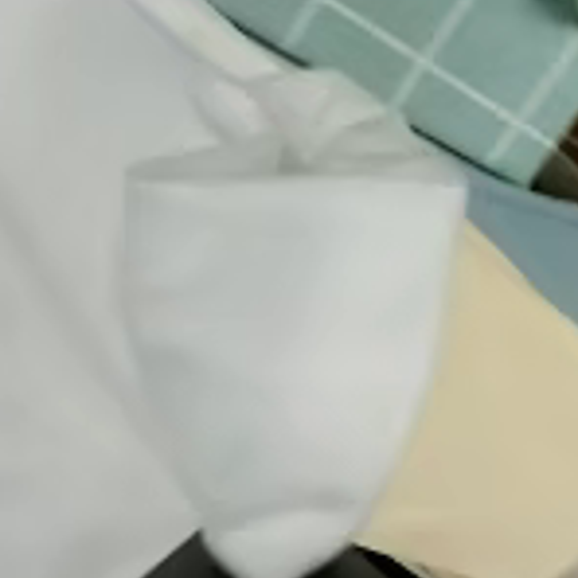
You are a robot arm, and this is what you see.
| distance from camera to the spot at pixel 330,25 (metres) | 0.390 |
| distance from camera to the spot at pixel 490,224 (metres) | 0.433 |
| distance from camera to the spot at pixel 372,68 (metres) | 0.399 |
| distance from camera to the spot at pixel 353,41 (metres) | 0.394 |
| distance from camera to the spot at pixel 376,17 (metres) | 0.393 |
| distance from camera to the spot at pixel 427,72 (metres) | 0.405 |
